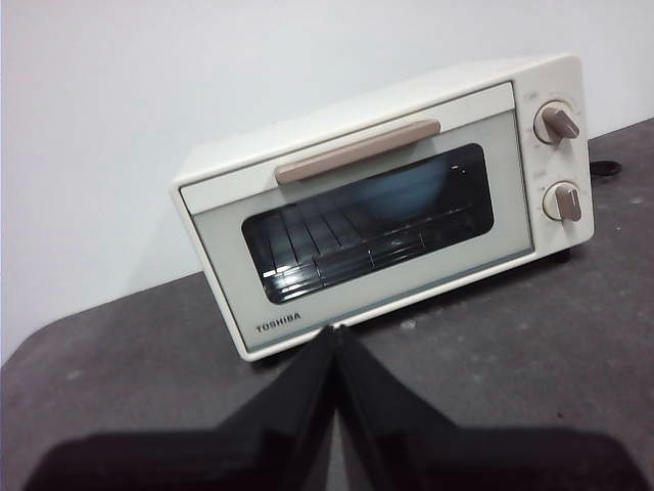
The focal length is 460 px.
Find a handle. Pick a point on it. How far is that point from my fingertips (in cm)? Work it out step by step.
Where the fingertips would meet: at (338, 357), depth: about 12.3 cm
Handle: at (296, 171), depth: about 35.5 cm
Ahead = object depth - fingertip depth = 35.5 - 12.3 = 23.2 cm
Right of the fingertips: about -3.0 cm
Down from the fingertips: about -8.7 cm
Distance = sqrt(ahead^2 + right^2 + down^2) = sqrt(23.2^2 + (-3.0)^2 + (-8.7)^2) = 25.0 cm
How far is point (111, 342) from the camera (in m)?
0.60
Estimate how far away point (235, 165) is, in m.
0.36
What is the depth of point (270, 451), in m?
0.06
